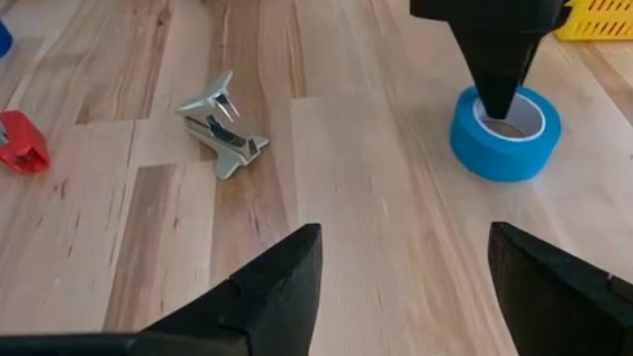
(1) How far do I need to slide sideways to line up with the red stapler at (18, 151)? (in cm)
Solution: Estimate: 19.8 cm to the left.
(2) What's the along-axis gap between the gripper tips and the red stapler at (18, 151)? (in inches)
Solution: Estimated 4.6 in.
